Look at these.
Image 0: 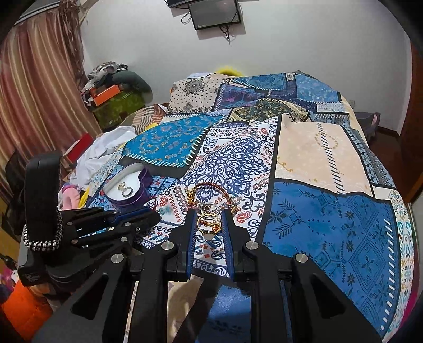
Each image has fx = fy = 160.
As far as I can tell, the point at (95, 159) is seventy-two centimetres from the camera.
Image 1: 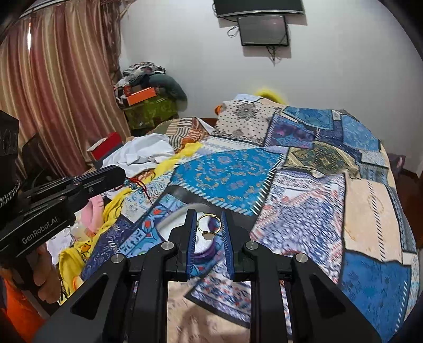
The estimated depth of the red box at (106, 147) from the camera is one hundred five centimetres.
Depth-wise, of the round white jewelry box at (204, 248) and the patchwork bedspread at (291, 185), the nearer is the round white jewelry box.
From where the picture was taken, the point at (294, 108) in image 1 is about sixty-nine centimetres away.
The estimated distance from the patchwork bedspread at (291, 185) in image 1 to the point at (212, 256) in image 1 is twenty-one centimetres.
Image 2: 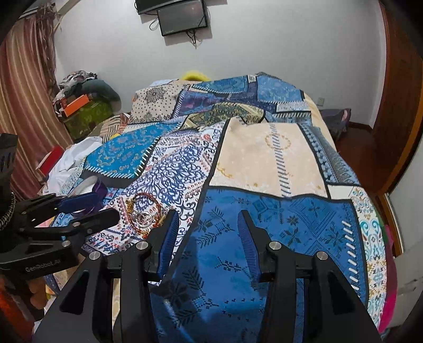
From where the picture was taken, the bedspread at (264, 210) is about seventeen centimetres away.
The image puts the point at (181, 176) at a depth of twenty-three centimetres.
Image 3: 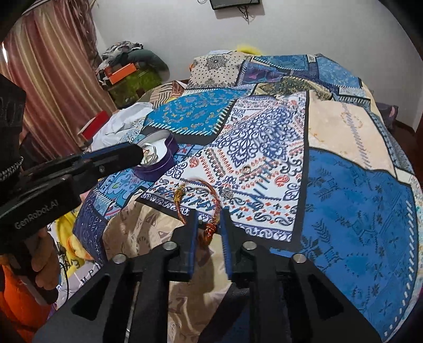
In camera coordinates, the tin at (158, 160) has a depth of twenty-six centimetres.
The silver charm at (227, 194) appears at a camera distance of sixteen centimetres.
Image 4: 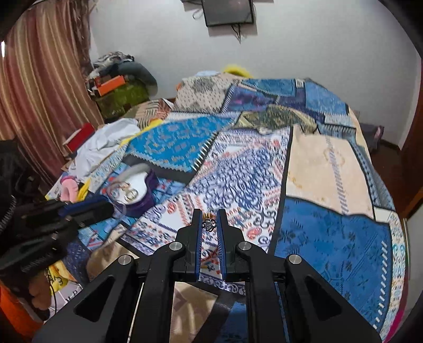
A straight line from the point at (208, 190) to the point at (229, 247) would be fourteen centimetres long.
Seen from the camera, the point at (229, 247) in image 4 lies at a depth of eight centimetres.
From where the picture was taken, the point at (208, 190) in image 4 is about twenty-two centimetres away.
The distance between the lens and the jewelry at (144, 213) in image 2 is nineteen centimetres.
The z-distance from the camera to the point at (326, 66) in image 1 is eighty-three centimetres.
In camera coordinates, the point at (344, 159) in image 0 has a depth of twenty-one centimetres.
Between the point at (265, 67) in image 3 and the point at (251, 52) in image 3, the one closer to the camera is the point at (265, 67) in image 3.
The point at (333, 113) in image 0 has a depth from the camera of thirty-nine centimetres.
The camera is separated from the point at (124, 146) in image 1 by eighty-six centimetres.
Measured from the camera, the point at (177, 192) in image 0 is twenty-two centimetres away.
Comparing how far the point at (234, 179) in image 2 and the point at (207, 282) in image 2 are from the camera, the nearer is the point at (207, 282) in image 2.
